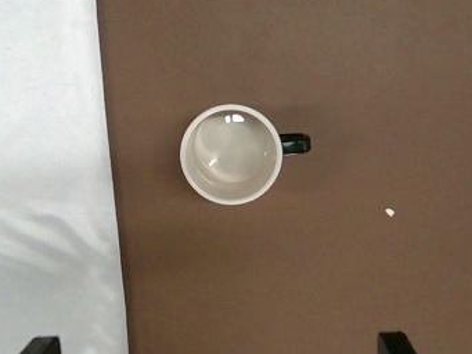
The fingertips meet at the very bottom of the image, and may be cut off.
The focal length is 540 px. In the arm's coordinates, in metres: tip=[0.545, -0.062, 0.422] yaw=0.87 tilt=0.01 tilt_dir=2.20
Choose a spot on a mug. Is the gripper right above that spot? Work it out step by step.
Mug: at (233, 154)
Going straight down, the gripper lands at: (241, 162)
Error right in the picture ≈ -0.009 m
Error up in the picture ≈ 0.009 m
Picture right, in the arm's axes = (cos(yaw), sin(yaw)) = (cos(0.87), sin(0.87)) = (0.645, 0.764)
Picture up, in the arm's axes = (-sin(yaw), cos(yaw)) = (-0.764, 0.645)
Move = error right × picture right + error up × picture up = -0.009 × (0.645, 0.764) + 0.009 × (-0.764, 0.645) = (-0.013, -0.001) m
New position = tip + move = (0.545, -0.062) + (-0.013, -0.001) = (0.532, -0.063) m
Distance to move = √((-0.013)² + (-0.001)²) = 0.013 m
Lined up (within 0.02 m)? 0.013 < 0.02, so yes
